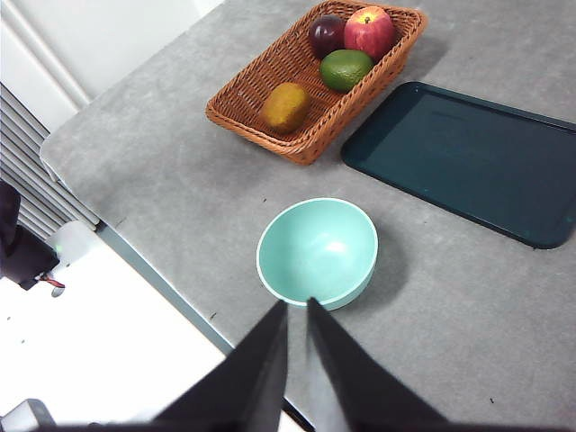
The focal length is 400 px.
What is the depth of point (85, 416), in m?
0.409
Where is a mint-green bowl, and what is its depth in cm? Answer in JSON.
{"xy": [317, 251], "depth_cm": 43.0}
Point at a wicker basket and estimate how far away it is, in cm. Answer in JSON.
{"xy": [243, 101], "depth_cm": 59.0}
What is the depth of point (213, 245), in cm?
49.5
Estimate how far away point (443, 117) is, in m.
0.510
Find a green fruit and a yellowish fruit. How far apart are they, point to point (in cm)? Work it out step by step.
Green fruit: pixel (346, 69), depth ≈ 53.6 cm
Yellowish fruit: pixel (286, 107), depth ≈ 52.2 cm
Offset across the image ≈ 9.4 cm
Depth offset = 53.6 - 52.2 = 1.4 cm
Total distance = sqrt(offset across the image^2 + depth offset^2) = sqrt(9.4^2 + 1.4^2) = 9.5 cm
